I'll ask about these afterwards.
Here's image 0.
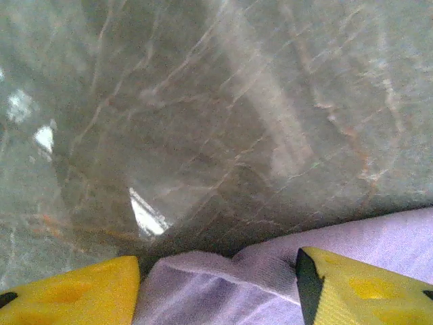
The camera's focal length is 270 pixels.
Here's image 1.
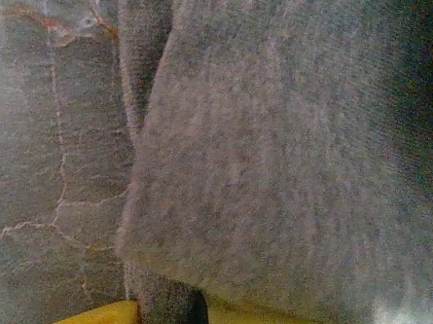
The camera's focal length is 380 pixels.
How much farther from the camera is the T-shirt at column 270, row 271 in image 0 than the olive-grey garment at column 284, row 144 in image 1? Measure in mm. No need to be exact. 23mm.
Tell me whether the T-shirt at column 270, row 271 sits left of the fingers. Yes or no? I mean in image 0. No.
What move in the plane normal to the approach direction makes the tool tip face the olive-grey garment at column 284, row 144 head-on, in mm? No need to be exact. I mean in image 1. Right 23mm; up 42mm.
